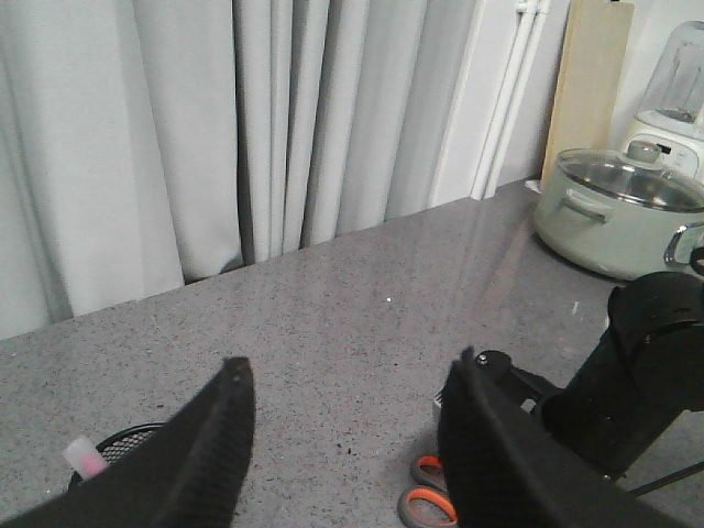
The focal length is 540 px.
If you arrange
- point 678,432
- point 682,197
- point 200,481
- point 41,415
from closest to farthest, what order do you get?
point 200,481 → point 41,415 → point 678,432 → point 682,197

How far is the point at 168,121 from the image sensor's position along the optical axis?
1.928ft

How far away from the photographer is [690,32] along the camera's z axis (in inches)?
43.08

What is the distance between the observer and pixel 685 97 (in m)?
1.115

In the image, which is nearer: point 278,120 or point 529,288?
point 278,120

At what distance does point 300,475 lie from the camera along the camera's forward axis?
18.12 inches

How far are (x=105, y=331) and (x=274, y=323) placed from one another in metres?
0.179

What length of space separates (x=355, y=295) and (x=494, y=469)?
2.047 ft

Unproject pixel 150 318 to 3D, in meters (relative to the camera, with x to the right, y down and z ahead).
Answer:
(-0.226, 0.085, 0.609)

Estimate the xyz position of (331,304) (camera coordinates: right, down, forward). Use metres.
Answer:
(-0.026, 0.078, 0.682)

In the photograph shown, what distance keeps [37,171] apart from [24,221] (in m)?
0.052

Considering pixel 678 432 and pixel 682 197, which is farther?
pixel 682 197

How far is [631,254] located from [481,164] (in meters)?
0.332

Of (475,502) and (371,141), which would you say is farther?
(371,141)

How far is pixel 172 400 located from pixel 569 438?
350 mm

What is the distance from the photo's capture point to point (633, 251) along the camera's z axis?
803 mm

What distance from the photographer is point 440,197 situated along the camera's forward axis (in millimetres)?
996

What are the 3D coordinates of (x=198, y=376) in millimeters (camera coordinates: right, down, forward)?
(-154, 134, 543)

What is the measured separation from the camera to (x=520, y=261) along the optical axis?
0.852m

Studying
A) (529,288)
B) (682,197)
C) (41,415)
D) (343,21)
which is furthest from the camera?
(682,197)

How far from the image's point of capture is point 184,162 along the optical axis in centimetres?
62.4

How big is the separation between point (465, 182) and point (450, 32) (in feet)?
0.972

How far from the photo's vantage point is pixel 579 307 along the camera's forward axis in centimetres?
75.6
